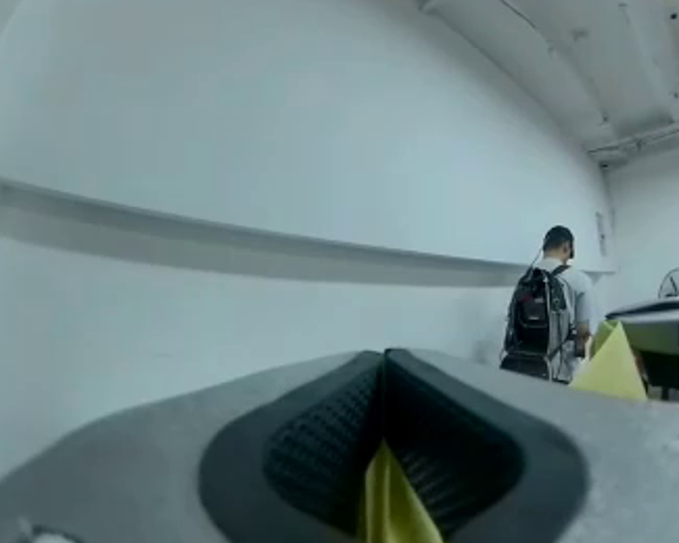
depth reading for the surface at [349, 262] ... 1.4 m
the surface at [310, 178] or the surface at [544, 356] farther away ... The surface at [544, 356]
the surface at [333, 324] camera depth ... 1.3 m
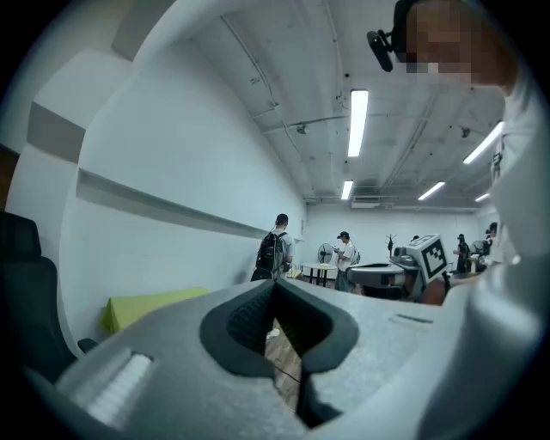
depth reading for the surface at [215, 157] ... 1.2 m
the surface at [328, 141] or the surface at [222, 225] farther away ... The surface at [328, 141]
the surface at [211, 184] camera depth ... 1.2 m
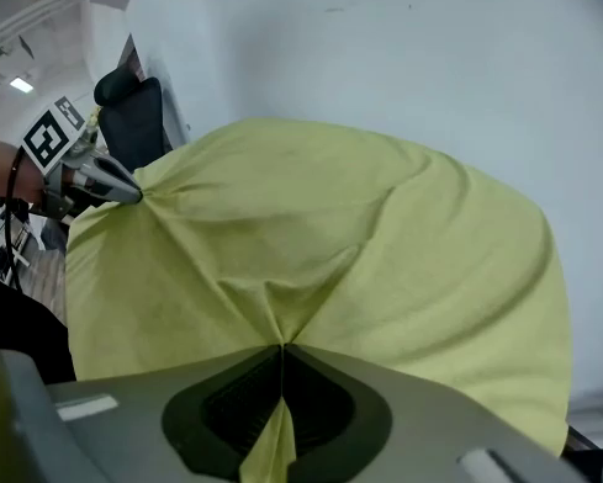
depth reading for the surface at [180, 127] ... 0.7 m
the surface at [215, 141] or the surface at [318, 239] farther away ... The surface at [215, 141]
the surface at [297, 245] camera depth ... 0.2 m
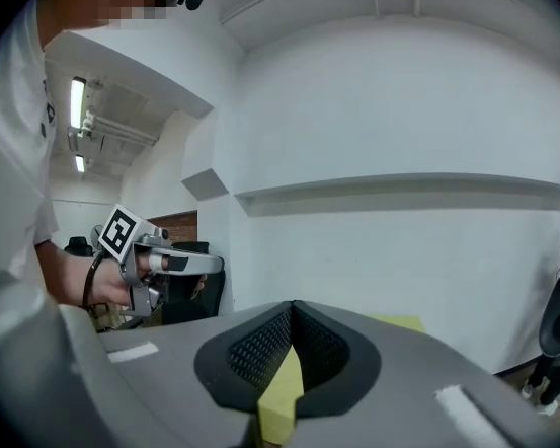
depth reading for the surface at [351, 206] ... 0.8 m
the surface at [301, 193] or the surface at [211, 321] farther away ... The surface at [301, 193]
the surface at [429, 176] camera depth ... 0.5 m
